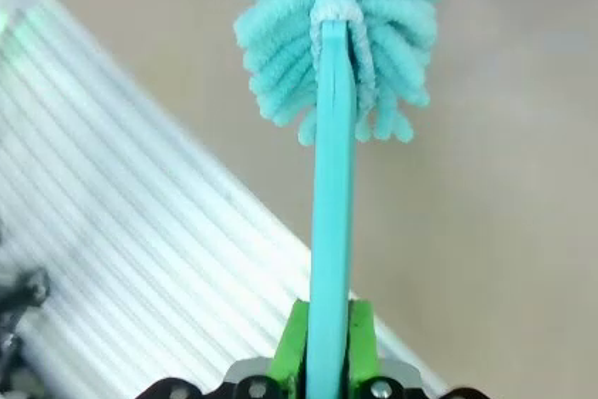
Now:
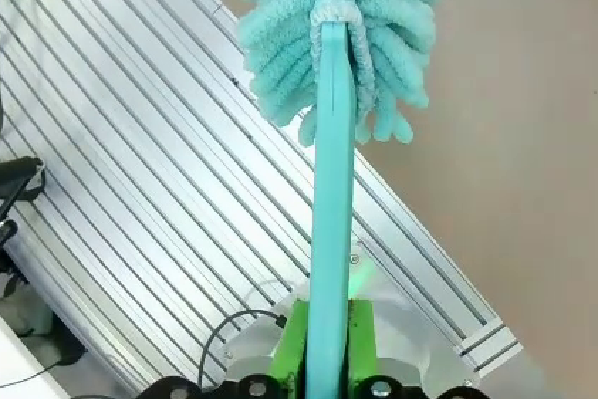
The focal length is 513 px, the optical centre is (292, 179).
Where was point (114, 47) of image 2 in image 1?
[101, 161]
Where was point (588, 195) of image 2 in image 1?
[592, 325]
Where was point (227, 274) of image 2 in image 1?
hidden
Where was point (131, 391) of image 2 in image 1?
out of view
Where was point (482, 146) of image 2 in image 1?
[479, 289]
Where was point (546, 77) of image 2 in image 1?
[548, 213]
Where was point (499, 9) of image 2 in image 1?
[496, 144]
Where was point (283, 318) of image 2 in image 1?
out of view
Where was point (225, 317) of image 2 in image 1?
out of view
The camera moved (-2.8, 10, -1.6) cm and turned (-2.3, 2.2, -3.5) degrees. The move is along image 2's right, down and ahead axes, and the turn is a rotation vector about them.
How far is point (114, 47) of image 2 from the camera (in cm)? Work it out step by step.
In image 1: (101, 161)
Lens distortion: too large to triangulate
Depth by eye ≈ 57.7 cm
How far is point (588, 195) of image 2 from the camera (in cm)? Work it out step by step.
In image 1: (592, 325)
Lens distortion: too large to triangulate
Depth by eye ≈ 36.8 cm
